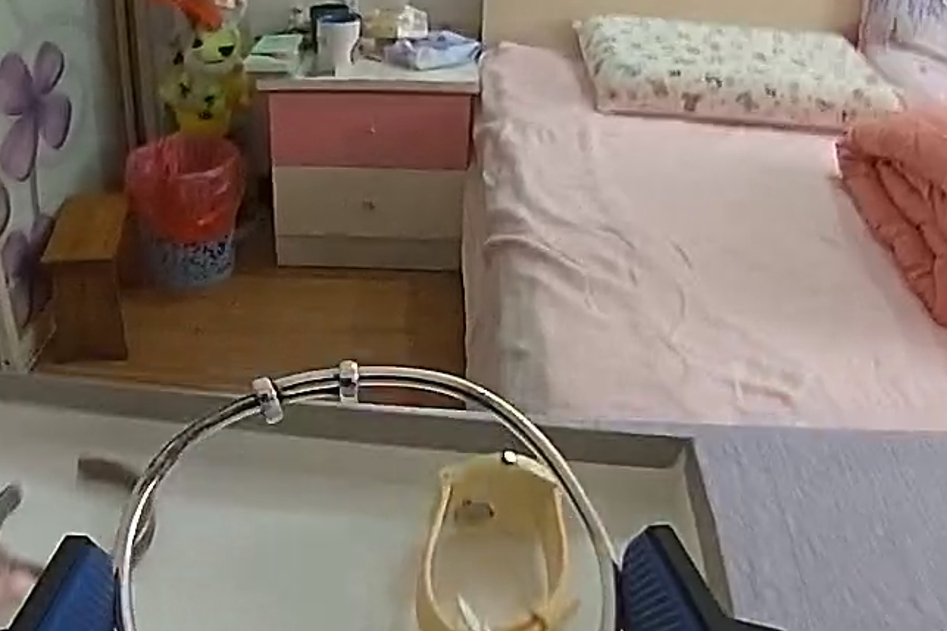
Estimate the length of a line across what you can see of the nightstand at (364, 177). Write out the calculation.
Physical size ~ 46.1 cm
Edge pixels: (362, 266), (368, 62)
Size in pixels = sqrt((368 - 362)**2 + (266 - 62)**2) = 204 px
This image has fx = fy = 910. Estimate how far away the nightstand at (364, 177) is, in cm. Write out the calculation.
Depth = focal length * physical size / size in pixels = 910 * 46.1 / 204 = 205.6 cm
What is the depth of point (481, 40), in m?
2.071
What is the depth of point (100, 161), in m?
2.087
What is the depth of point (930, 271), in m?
1.099
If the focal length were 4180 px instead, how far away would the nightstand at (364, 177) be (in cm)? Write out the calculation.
Depth = focal length * physical size / size in pixels = 4180 * 46.1 / 204 = 944.6 cm
